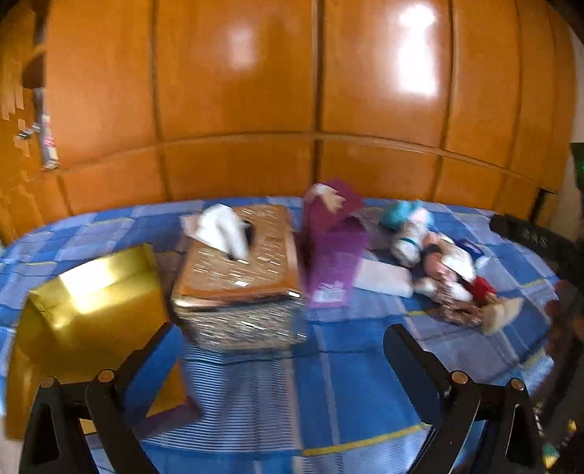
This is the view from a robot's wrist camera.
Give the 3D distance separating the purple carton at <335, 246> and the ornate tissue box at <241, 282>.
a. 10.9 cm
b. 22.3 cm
a

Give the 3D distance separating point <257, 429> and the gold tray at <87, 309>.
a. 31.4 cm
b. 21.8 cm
a

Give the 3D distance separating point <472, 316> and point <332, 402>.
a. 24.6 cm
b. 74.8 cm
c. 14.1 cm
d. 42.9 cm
a

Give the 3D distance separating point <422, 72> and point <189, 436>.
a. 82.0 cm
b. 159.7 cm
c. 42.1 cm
a

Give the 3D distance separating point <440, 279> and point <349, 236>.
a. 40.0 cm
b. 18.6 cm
b

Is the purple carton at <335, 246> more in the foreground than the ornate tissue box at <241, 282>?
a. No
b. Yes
a

